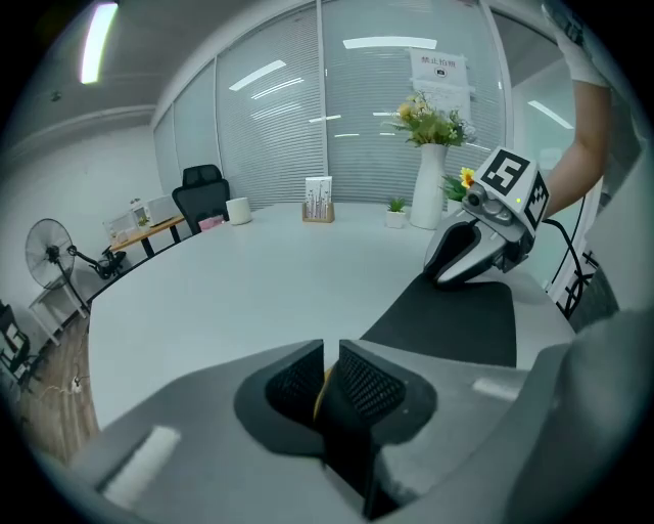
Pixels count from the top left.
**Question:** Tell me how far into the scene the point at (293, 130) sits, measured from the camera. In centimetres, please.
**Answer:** 82.0 centimetres

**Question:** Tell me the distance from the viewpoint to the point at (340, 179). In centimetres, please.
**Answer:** 90.7 centimetres

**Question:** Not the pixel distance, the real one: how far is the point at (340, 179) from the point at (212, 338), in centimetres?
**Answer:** 100.8 centimetres

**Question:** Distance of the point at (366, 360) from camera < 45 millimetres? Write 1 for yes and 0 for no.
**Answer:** 0

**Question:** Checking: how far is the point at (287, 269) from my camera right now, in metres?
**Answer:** 0.249 metres

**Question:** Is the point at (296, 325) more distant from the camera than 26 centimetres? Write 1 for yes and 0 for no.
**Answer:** 0

